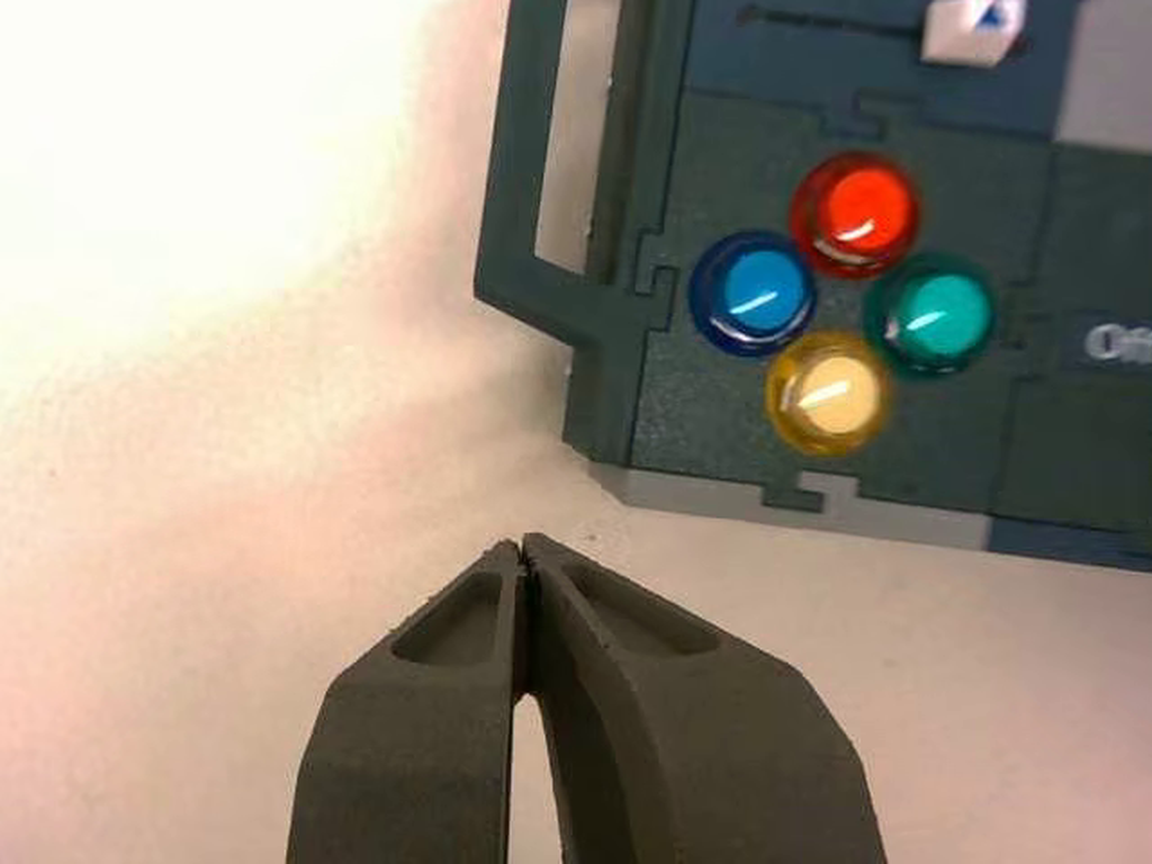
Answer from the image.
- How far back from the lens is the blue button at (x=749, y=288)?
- Around 20.0 cm
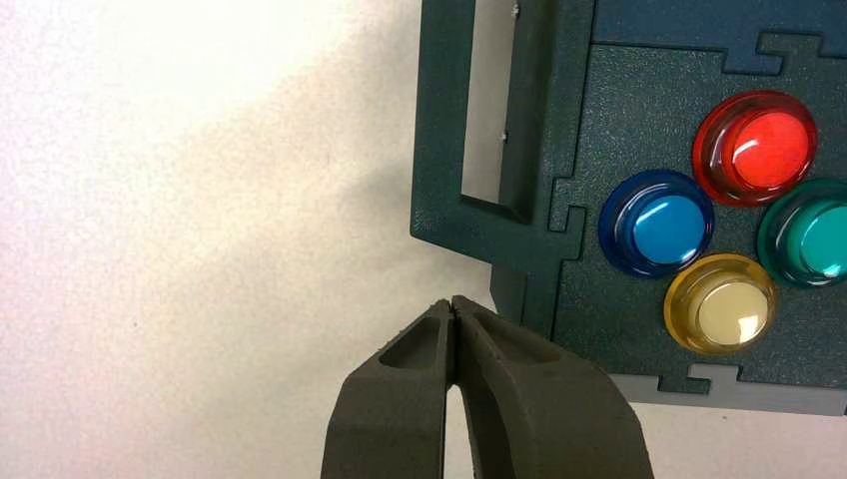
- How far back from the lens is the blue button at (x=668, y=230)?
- Around 12.4 cm
